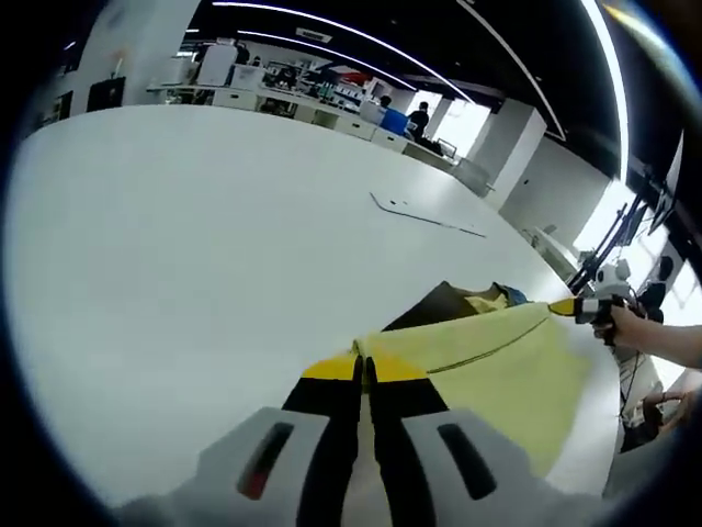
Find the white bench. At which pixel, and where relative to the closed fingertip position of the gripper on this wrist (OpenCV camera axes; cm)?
[197,253], offset (-11.7, -5.4, 1.3)

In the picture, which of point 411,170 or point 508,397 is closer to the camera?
point 508,397

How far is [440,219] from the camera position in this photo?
1.324 ft

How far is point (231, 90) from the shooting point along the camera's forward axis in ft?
4.192

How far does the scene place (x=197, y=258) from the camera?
13.4 cm

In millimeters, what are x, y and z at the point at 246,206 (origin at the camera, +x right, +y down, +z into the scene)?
(-113, -50, 203)

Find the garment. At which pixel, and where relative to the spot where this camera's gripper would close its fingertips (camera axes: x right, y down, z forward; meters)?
(444,302), offset (0.079, -0.009, 0.077)

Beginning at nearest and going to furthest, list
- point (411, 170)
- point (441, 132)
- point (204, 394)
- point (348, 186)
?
point (204, 394), point (348, 186), point (411, 170), point (441, 132)

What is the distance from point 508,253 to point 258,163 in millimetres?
534

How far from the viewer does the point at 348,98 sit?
4.703 meters

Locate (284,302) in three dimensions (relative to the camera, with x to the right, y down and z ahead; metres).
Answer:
(-0.050, 0.029, 0.142)

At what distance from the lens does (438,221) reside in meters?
0.386

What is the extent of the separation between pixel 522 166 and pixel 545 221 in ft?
3.924

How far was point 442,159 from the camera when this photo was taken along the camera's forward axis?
2.556 metres

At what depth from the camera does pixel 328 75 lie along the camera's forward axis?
4108 millimetres

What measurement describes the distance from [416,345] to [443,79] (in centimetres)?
606.8

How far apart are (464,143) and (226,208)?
5.753m

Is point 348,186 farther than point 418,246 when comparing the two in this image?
Yes

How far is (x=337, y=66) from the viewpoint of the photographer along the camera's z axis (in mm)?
4845
